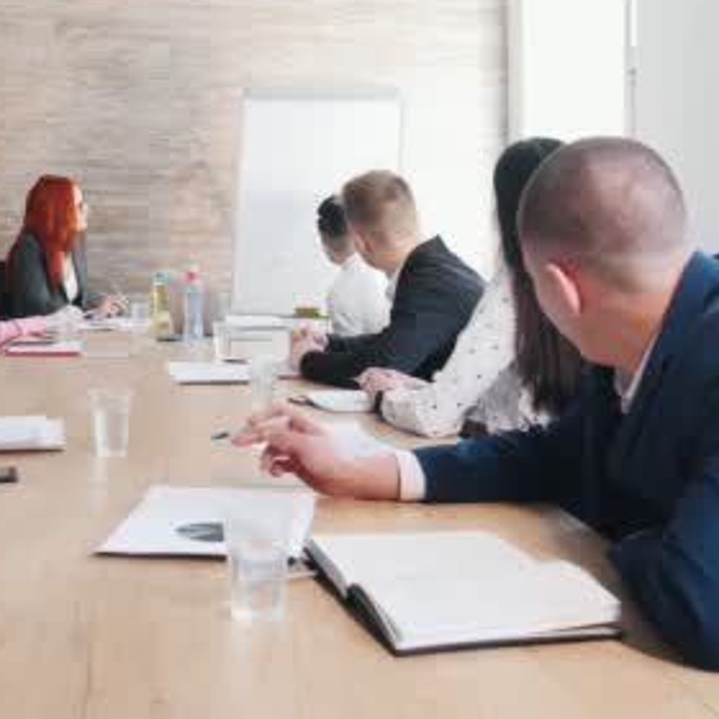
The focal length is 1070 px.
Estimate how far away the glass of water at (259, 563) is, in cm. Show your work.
Endpoints: (249, 504), (256, 621)
Physical size: about 11.1 cm
Size in the image = sqrt((256 - 249)^2 + (621 - 504)^2) = 117 px
Distance = focal length * physical size / size in the image = 1070 * 11.1 / 117 = 101.5 cm
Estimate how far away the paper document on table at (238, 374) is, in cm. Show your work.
Endpoints: (167, 372), (294, 372)
Physical size: about 32.8 cm
Size in the image = 294 - 167 = 127 px
Distance = focal length * physical size / size in the image = 1070 * 32.8 / 127 = 276.3 cm
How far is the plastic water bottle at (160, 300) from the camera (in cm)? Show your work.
Endpoints: (159, 270), (162, 338)
Physical size: about 26.1 cm
Size in the image = sqrt((162 - 159)^2 + (338 - 270)^2) = 68 px
Distance = focal length * physical size / size in the image = 1070 * 26.1 / 68 = 410.7 cm
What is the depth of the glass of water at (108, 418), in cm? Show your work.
Endpoints: (110, 388), (110, 457)
Physical size: about 11.4 cm
Size in the image = 457 - 388 = 69 px
Distance = focal length * physical size / size in the image = 1070 * 11.4 / 69 = 176.8 cm
